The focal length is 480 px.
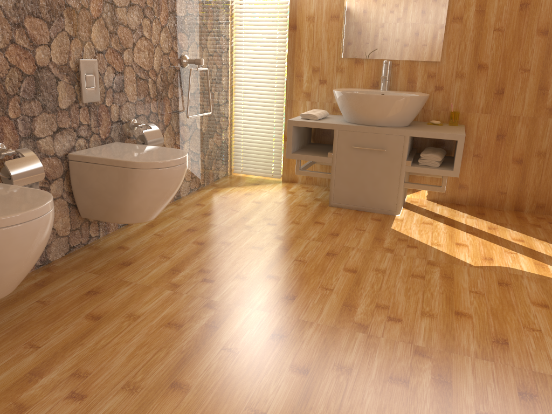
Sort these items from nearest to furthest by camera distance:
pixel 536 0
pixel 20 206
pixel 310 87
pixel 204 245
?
pixel 20 206
pixel 204 245
pixel 536 0
pixel 310 87

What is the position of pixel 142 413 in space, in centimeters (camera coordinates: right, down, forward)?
(-38, 59, 137)

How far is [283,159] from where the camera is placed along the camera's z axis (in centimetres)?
387

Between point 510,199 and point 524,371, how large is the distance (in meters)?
2.02

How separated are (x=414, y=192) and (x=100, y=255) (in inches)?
89.8

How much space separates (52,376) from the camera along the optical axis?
1.50 m

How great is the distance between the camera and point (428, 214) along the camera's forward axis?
127 inches

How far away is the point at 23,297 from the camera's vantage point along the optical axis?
1.97 metres

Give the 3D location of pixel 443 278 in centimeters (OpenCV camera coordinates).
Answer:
(80, 34, 228)

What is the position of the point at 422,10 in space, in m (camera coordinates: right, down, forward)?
(0.99, -1.33, 3.23)

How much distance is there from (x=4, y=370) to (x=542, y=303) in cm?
211

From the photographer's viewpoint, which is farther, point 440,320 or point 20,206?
point 440,320

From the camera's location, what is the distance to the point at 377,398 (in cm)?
146

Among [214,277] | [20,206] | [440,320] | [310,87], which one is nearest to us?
[20,206]

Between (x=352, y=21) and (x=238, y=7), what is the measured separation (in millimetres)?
893

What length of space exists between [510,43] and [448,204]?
1139 mm

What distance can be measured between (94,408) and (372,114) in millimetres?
2346

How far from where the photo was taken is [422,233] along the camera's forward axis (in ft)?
9.41

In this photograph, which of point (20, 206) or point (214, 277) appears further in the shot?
point (214, 277)

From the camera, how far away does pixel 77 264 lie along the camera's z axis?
228 cm

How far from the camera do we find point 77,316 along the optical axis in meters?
1.85

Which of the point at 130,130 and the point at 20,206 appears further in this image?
the point at 130,130

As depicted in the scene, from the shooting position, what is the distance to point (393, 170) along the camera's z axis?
10.2ft
